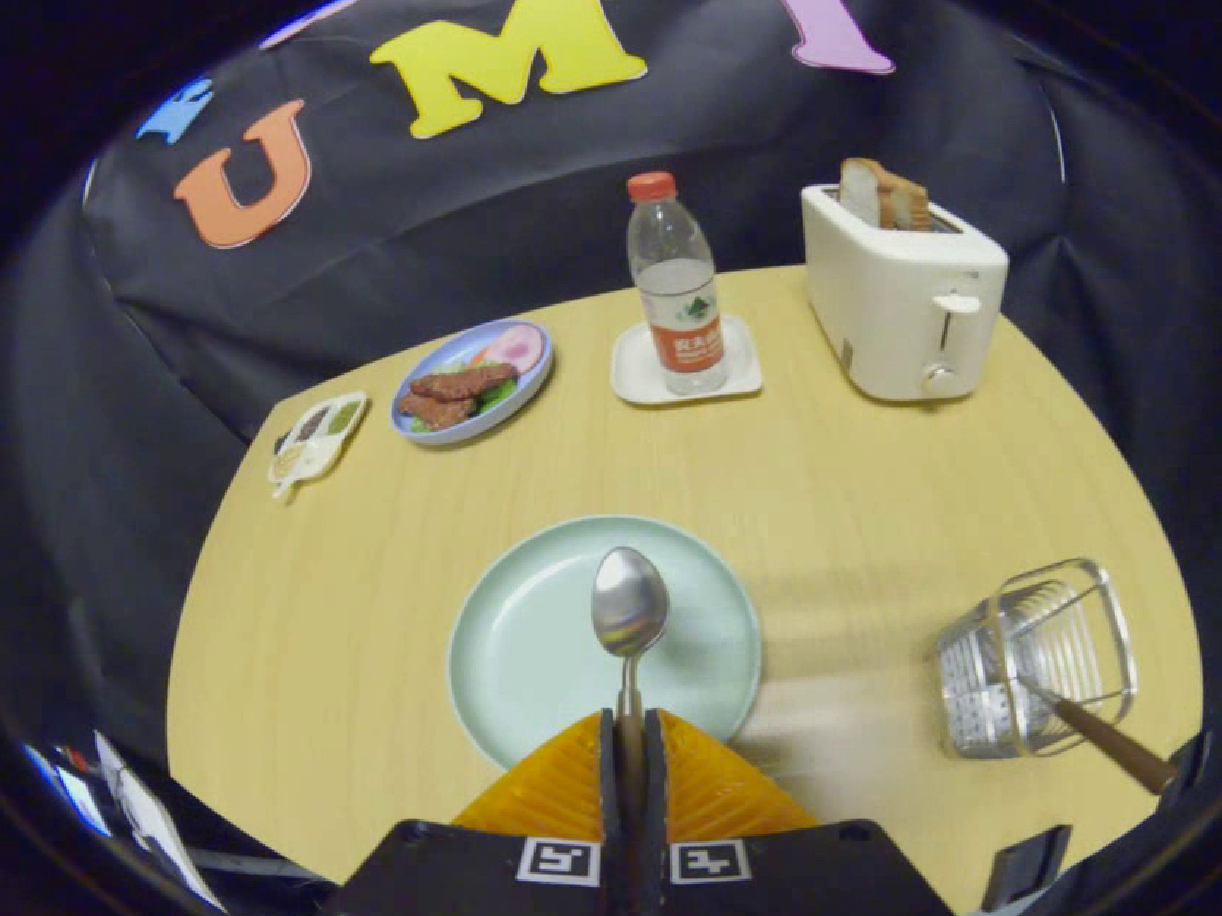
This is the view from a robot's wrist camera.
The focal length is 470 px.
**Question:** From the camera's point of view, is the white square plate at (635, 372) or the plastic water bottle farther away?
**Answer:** white square plate

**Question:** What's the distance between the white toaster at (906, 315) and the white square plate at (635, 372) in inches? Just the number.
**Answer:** 10.7

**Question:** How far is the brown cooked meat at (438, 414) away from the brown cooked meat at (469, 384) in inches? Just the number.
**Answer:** 2.0

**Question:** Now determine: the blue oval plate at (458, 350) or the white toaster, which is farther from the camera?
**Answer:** blue oval plate

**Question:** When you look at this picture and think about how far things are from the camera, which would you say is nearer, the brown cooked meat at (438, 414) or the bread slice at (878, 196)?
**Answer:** bread slice

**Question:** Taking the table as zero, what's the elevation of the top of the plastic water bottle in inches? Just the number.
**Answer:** 9.0

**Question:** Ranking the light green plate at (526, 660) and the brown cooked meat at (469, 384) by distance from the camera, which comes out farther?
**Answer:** brown cooked meat

